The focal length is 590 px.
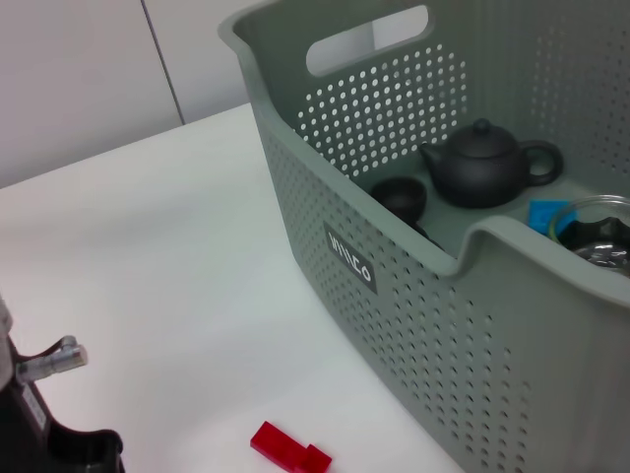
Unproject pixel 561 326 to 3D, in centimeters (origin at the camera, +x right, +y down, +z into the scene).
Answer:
(7.7, 2.8, 19.3)

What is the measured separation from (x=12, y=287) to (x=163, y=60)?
0.323 metres

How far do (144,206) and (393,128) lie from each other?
263mm

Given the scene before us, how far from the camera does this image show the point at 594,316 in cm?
17.8

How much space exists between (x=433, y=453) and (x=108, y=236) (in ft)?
1.220

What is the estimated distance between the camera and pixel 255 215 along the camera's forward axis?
1.839 ft

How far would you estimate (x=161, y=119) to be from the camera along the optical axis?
0.749 meters

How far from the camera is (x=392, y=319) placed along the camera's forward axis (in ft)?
1.027

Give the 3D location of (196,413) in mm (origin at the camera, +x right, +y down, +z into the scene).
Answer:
(-82, 114, 395)

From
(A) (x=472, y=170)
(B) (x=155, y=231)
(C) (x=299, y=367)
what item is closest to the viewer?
(C) (x=299, y=367)

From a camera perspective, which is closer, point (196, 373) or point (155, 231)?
point (196, 373)

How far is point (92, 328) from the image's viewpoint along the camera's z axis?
1.557 ft

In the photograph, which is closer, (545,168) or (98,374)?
(98,374)

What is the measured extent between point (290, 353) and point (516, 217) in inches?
8.79

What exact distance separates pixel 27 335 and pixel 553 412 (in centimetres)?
41.3

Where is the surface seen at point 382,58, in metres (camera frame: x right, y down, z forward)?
(0.049, -0.146, 0.481)

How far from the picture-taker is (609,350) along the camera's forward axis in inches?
7.17

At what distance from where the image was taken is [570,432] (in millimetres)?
218

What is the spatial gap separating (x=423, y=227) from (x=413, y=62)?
0.136 m

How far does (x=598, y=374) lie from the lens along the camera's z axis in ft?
0.629

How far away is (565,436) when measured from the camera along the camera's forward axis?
222mm

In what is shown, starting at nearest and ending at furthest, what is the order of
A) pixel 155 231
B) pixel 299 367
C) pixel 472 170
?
1. pixel 299 367
2. pixel 472 170
3. pixel 155 231

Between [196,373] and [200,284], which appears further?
[200,284]
